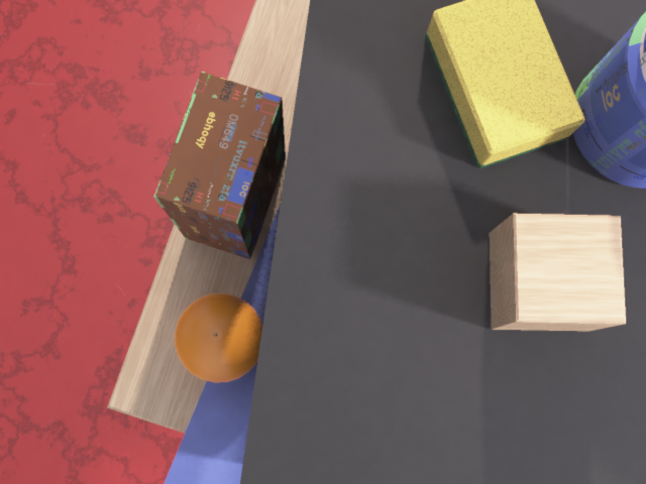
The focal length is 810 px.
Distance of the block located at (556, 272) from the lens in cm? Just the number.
42

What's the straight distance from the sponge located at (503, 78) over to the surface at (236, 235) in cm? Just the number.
24

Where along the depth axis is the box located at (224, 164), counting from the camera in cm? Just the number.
56

